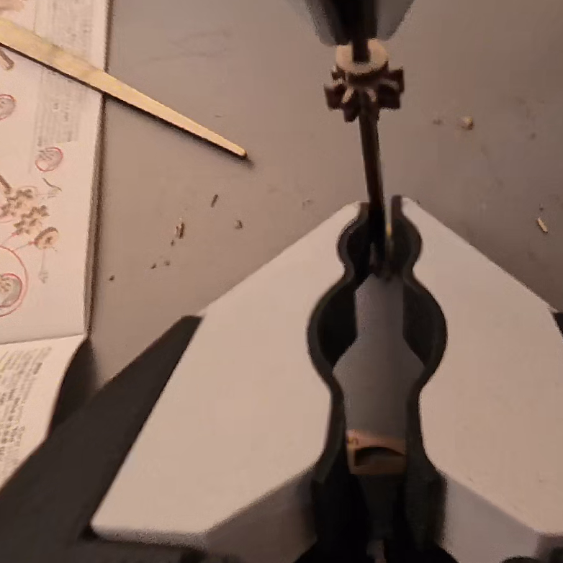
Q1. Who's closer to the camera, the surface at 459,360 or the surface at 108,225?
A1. the surface at 459,360

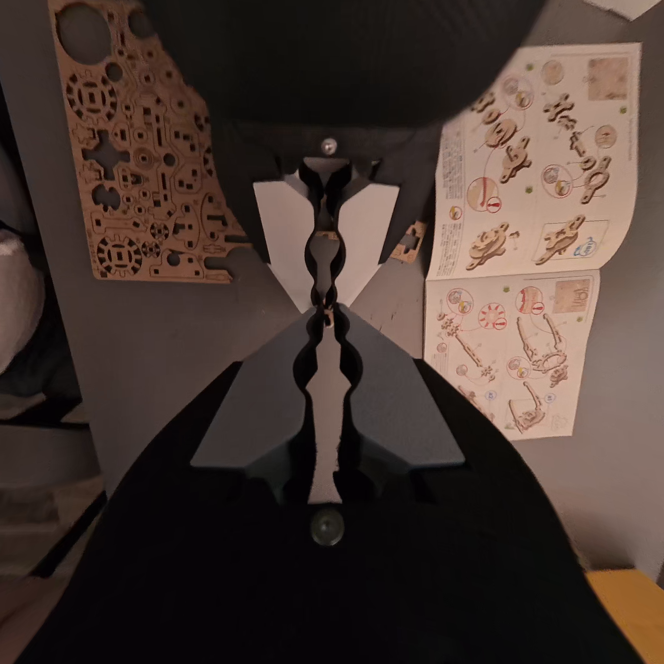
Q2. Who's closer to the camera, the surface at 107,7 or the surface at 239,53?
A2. the surface at 239,53

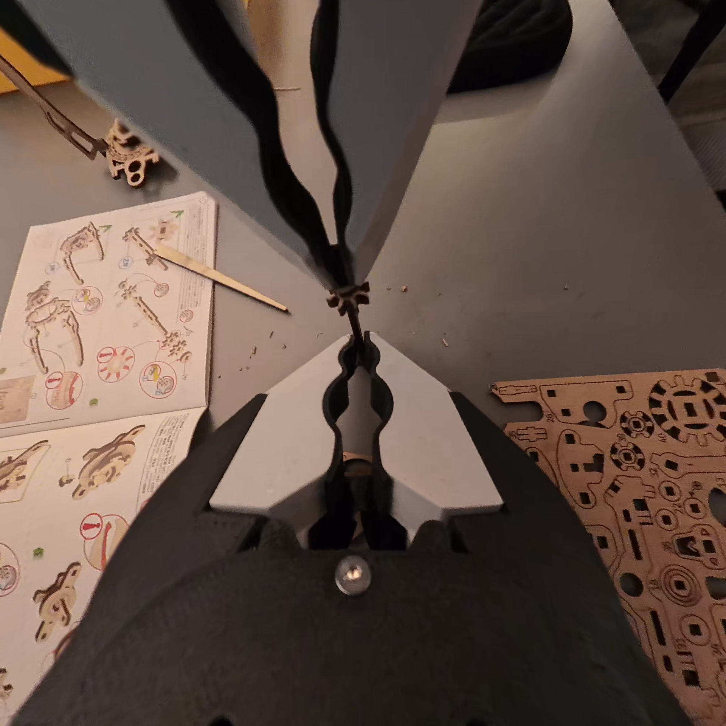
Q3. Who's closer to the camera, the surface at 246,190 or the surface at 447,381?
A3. the surface at 246,190

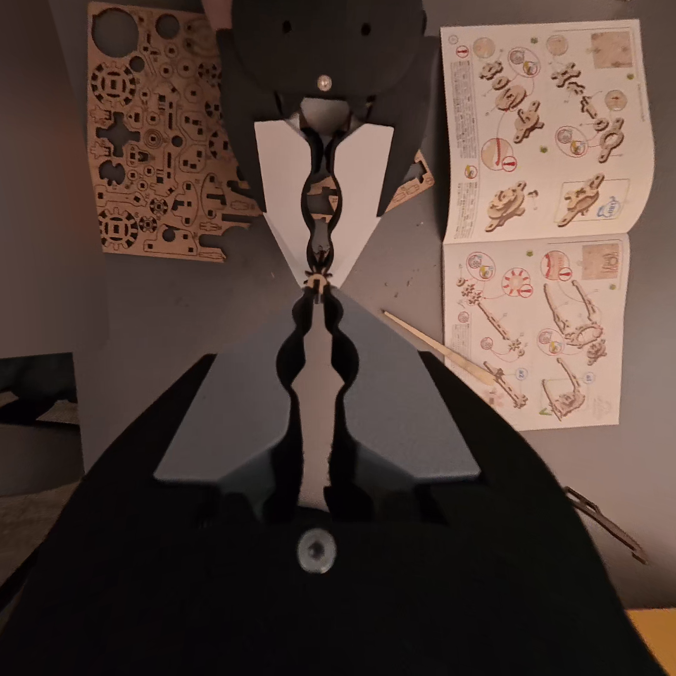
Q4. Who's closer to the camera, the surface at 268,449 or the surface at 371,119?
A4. the surface at 268,449

